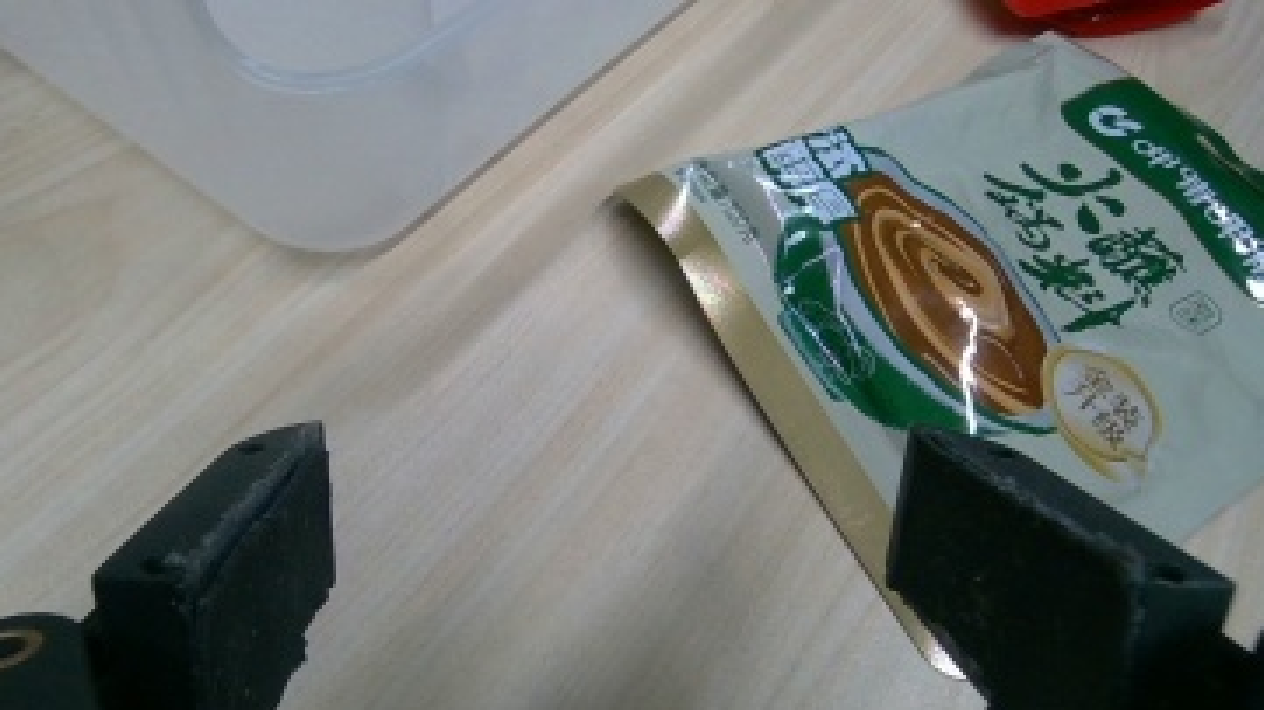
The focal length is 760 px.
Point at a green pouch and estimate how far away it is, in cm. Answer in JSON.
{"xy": [1013, 299], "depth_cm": 15.9}
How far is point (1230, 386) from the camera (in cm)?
17.1
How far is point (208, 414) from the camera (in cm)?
14.4
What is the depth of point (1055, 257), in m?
0.18
